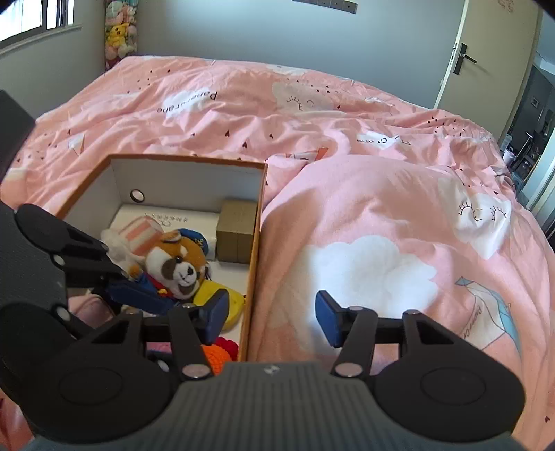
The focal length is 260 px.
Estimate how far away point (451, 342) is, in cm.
6.0
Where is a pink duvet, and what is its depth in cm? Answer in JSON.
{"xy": [347, 207], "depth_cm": 26.6}
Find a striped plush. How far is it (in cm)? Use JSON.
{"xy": [138, 231], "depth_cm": 26.4}
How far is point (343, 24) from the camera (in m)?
1.28
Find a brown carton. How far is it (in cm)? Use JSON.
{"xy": [236, 225], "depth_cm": 29.9}
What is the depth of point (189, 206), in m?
0.35
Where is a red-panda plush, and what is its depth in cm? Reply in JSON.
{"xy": [176, 263], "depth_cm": 25.0}
